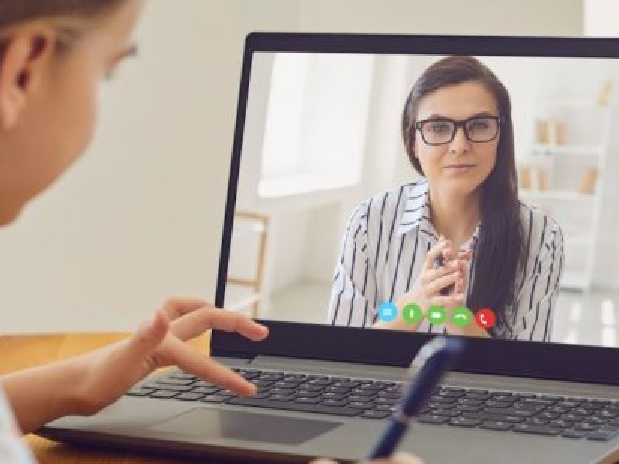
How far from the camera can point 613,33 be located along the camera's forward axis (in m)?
2.55

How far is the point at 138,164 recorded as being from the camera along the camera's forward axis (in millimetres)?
2438

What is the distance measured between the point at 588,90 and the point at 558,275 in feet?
0.49

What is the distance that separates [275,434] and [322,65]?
401 mm

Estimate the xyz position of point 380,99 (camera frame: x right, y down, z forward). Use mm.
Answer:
(57, -107, 1282)

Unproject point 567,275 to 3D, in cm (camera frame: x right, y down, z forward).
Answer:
(19, 3, 116)

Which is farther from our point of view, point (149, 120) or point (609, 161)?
point (149, 120)

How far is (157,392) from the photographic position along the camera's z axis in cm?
115

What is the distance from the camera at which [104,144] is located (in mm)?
2431

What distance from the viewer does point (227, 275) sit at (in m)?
1.28

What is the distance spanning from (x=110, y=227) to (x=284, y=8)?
43cm

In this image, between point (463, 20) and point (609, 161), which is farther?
point (463, 20)

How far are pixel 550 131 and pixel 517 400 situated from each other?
22 centimetres

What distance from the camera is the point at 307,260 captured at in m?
1.30

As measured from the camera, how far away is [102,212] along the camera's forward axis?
2434mm

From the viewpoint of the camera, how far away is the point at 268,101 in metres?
1.33

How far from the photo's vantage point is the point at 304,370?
123cm

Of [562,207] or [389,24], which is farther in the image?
[389,24]

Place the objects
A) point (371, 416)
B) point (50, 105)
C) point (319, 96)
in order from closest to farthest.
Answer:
point (50, 105)
point (371, 416)
point (319, 96)

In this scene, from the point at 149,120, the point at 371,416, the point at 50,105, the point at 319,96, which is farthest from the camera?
the point at 149,120

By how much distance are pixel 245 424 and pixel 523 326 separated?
25cm

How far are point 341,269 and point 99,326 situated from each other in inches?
48.7

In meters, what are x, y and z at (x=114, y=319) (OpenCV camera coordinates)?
(-0.30, 0.14, 2.45)
